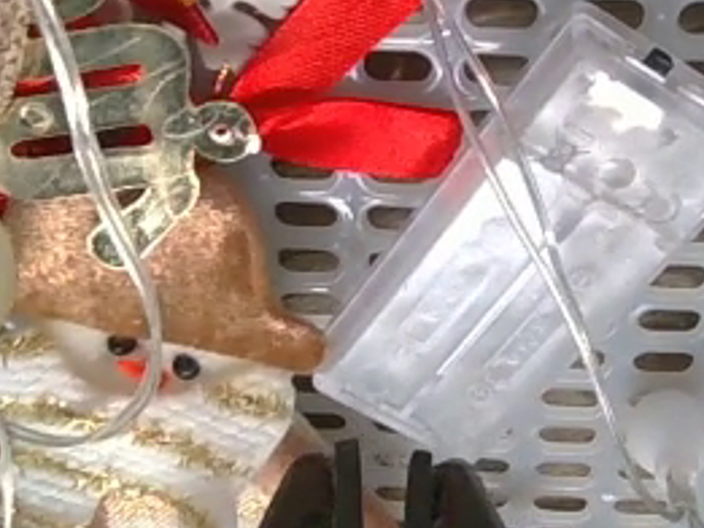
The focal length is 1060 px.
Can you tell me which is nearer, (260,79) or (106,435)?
(260,79)

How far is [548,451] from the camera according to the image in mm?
206

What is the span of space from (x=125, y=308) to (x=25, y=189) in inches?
0.99

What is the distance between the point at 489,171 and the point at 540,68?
1.6 cm

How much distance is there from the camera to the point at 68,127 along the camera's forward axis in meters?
0.141

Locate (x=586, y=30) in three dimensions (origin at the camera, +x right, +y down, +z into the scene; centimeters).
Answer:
(3.2, -3.2, 14.1)

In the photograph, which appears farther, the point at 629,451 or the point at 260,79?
the point at 629,451

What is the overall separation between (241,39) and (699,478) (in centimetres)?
12.4

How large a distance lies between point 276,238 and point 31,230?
41mm

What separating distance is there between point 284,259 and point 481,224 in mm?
45

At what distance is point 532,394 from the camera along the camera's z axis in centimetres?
17.5

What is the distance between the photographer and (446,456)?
18.3 centimetres

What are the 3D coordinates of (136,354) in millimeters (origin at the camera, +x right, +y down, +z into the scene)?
(-37, 15, 188)

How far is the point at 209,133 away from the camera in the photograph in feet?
0.491

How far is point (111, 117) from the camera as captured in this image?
0.490 ft

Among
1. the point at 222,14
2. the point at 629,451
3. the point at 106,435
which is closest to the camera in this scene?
the point at 222,14

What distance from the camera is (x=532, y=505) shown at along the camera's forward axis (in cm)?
21.6

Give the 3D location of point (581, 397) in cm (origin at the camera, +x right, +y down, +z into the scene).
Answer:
(4.3, 2.5, 20.0)

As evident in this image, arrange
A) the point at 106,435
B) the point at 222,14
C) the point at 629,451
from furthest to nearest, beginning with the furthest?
1. the point at 629,451
2. the point at 106,435
3. the point at 222,14

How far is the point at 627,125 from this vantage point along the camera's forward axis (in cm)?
14.2

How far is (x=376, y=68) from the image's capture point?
16.3 cm
